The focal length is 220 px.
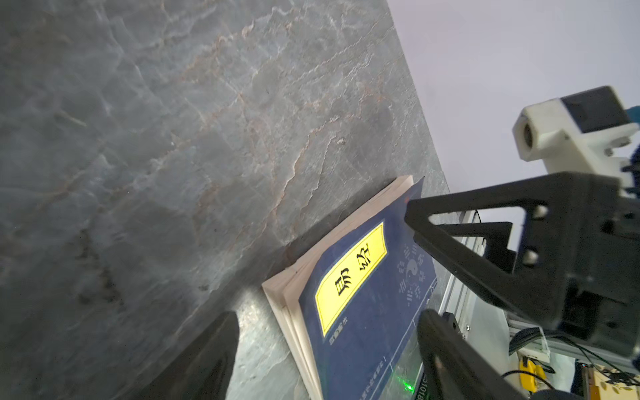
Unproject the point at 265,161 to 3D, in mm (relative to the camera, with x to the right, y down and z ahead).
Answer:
(-37, -22, 144)

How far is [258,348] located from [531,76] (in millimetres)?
410

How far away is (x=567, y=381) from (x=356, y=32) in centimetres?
81.3

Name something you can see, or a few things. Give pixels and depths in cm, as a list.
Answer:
- cover (360, 311): 17.0 cm

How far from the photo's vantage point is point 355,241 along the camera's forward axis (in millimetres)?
166

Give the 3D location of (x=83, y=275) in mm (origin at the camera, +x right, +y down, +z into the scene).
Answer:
(-93, 29, 87)

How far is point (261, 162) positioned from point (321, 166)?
0.164 feet

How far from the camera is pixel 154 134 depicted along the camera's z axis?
0.352 ft

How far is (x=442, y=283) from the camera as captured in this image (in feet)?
0.94

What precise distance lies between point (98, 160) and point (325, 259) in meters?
0.12

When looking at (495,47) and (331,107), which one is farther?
(495,47)

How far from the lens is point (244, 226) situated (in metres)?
0.13

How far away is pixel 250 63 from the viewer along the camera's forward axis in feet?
0.48

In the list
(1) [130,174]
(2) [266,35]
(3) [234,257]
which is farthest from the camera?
(2) [266,35]

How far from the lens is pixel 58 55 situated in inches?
3.53

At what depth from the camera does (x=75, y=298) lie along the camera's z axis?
8.5 cm

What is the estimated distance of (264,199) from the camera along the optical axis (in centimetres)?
14.0

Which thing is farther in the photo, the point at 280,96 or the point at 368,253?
the point at 368,253
